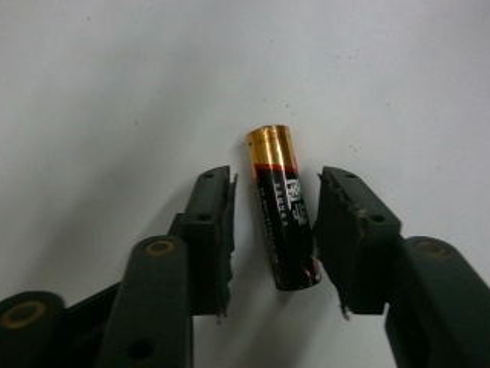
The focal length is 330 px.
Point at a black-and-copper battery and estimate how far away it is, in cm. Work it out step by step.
Position in the image: (291, 244)
Edge pixels: (265, 126), (300, 288)
Span in the image = sqrt((300 - 265)^2 + (288 - 126)^2) = 166 px
Real span ≈ 4.8 cm
Distance = focal length * real span / span in the image = 330 * 4.8 / 166 = 9.5 cm
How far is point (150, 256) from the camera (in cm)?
6.5
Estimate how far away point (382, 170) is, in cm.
11.3
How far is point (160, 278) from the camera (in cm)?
5.9
